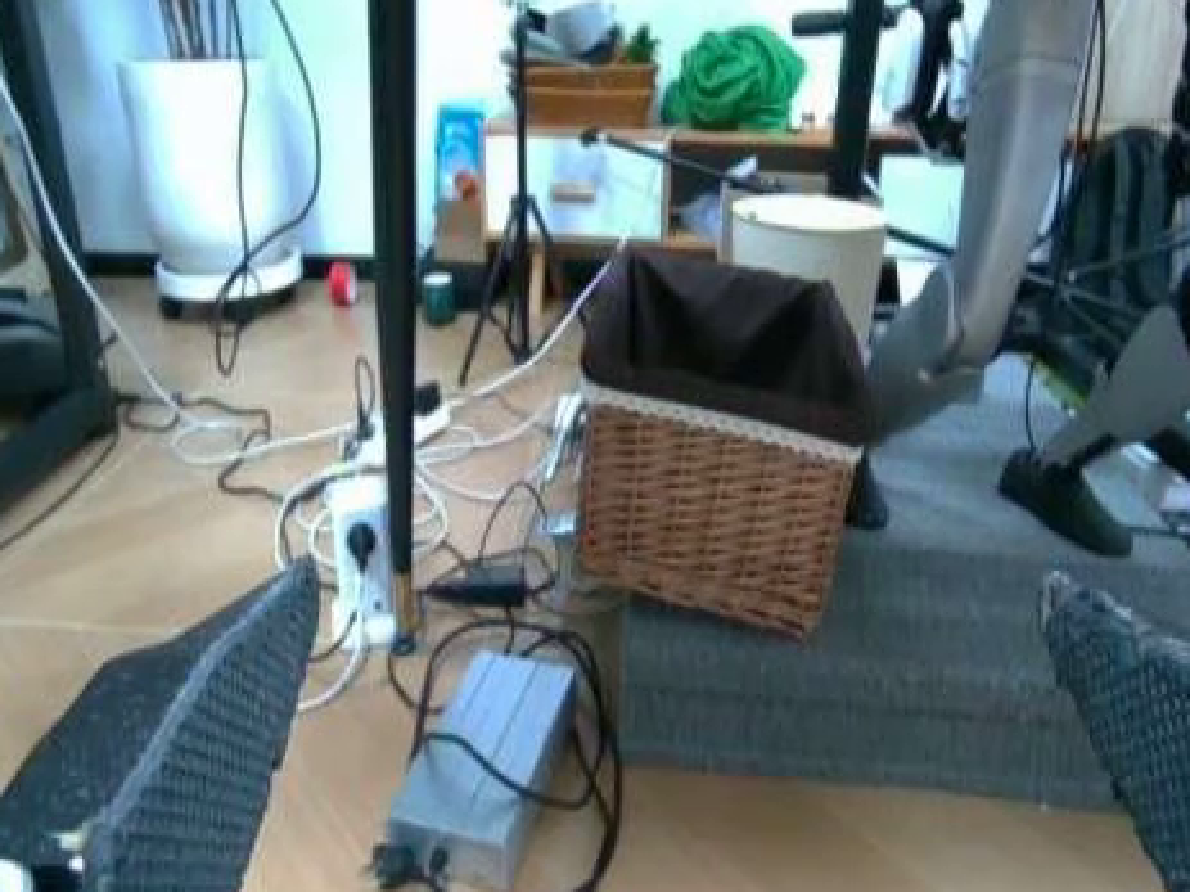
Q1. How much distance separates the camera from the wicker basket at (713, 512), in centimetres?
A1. 93.3 centimetres

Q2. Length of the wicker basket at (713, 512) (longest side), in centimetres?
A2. 28.7 centimetres

